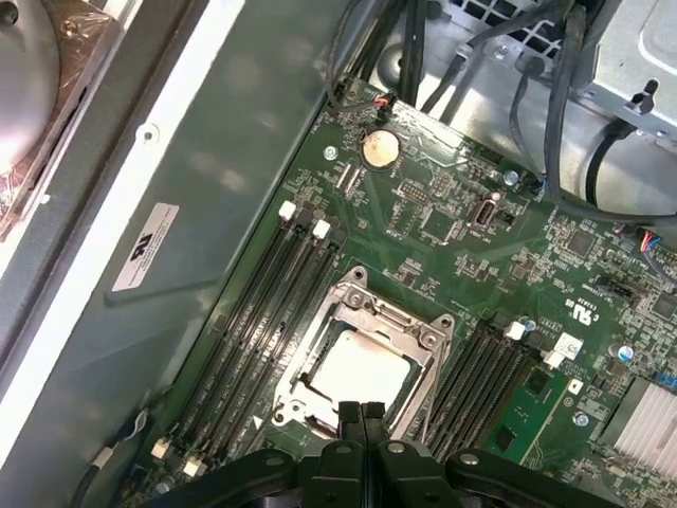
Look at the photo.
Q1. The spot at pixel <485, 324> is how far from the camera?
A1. I'd estimate 0.226 metres.

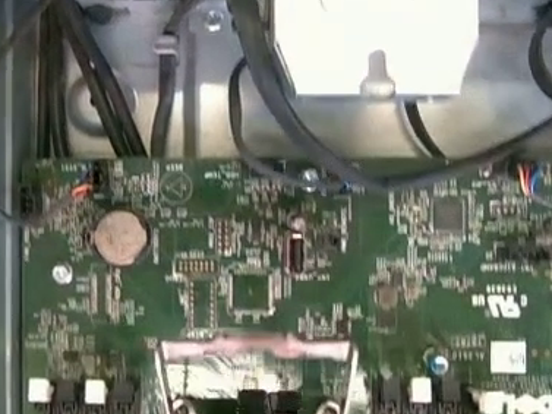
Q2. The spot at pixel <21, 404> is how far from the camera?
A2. I'd estimate 0.219 metres.

